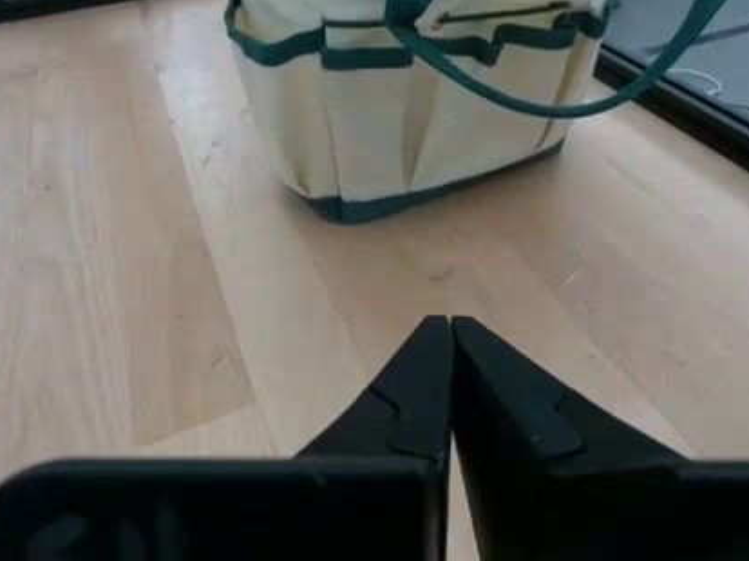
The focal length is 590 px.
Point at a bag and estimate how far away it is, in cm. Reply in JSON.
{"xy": [418, 51], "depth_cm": 21.6}
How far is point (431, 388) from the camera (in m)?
0.07
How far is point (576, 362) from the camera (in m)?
0.24
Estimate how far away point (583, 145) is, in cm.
36.8
